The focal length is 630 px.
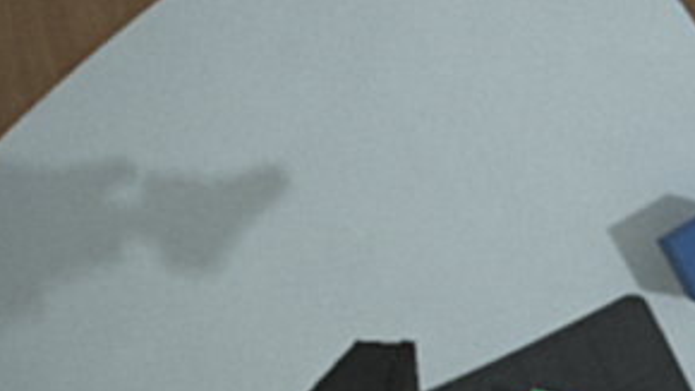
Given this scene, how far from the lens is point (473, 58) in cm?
29.9

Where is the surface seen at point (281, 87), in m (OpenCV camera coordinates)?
(-0.036, -0.056, 0.332)

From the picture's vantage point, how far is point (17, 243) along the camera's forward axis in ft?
1.288

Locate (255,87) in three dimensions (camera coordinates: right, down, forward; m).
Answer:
(-0.051, -0.057, 0.337)

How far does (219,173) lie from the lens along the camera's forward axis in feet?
1.121

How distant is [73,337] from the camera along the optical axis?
1.224 ft

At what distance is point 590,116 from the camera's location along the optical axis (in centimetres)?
27.9

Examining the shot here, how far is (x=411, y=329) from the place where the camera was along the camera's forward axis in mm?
303

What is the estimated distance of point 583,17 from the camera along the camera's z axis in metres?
0.282

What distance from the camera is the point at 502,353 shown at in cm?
28.9

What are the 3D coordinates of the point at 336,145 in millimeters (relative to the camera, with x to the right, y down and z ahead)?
(-6, -25, 320)

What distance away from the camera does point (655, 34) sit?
0.887 feet
